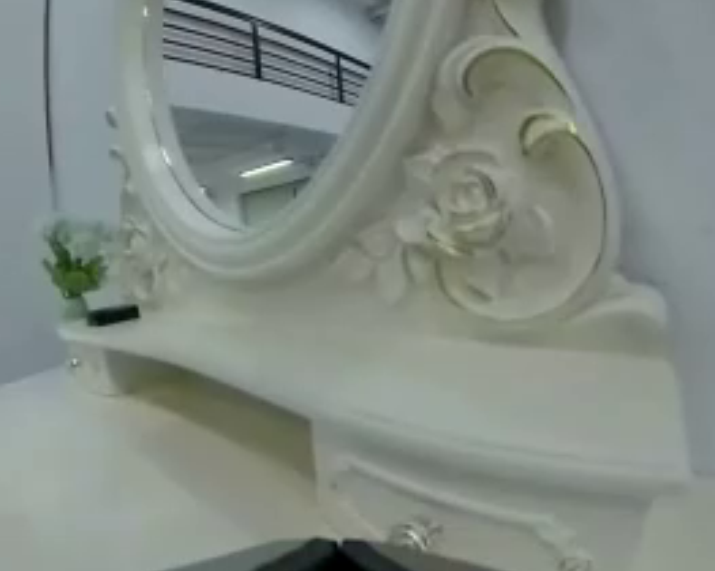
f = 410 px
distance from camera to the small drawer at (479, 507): 17.9 cm
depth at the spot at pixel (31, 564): 20.5 cm
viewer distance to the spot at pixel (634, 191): 26.8 cm
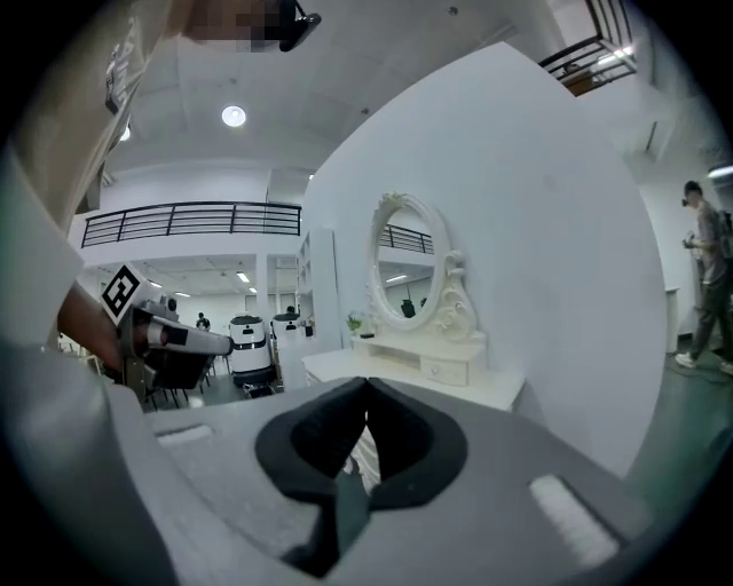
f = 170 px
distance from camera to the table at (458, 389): 46.9 cm
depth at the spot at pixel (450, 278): 65.9 cm
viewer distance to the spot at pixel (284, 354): 152.5 cm
